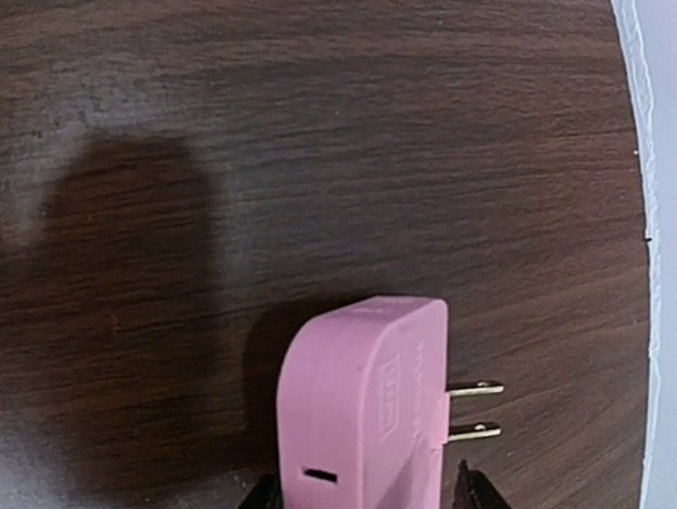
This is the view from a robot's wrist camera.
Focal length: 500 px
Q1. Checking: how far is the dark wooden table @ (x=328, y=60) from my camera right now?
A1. about 4.7 inches

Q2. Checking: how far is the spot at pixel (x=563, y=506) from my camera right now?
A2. about 6.7 inches

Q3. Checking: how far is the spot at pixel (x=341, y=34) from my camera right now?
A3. about 4.7 inches

